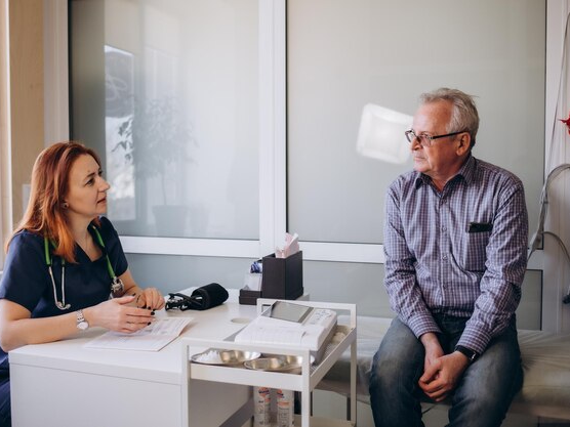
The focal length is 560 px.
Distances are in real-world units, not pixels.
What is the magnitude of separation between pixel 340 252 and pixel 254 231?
0.45 m

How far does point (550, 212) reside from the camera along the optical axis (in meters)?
2.37

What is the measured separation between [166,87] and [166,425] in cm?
202

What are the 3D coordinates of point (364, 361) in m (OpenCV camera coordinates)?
(0.27, 0.51, 1.93)

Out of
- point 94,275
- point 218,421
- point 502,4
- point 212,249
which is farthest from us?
point 212,249

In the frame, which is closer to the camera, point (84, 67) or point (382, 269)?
point (382, 269)

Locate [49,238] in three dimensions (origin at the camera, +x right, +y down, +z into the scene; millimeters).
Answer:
(-704, 74, 1674)

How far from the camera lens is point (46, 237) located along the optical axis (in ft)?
5.47

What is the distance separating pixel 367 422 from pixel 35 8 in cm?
257

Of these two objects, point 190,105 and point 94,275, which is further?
point 190,105

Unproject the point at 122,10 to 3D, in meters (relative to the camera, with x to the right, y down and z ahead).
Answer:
(-0.87, -1.09, 3.01)

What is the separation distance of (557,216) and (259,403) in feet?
4.89

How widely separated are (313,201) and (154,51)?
3.83 feet

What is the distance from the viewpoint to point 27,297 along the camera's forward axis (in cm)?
157

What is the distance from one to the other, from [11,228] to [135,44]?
115 centimetres

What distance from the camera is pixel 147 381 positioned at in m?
1.32

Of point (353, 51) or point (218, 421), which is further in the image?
point (353, 51)

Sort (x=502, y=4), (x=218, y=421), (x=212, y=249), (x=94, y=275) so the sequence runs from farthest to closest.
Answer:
(x=212, y=249) → (x=502, y=4) → (x=94, y=275) → (x=218, y=421)

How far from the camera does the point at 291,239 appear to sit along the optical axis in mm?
2120

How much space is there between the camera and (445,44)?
2492 millimetres

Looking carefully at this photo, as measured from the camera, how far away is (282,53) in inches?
107

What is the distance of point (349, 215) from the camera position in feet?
8.69

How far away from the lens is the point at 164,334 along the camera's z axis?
159 cm
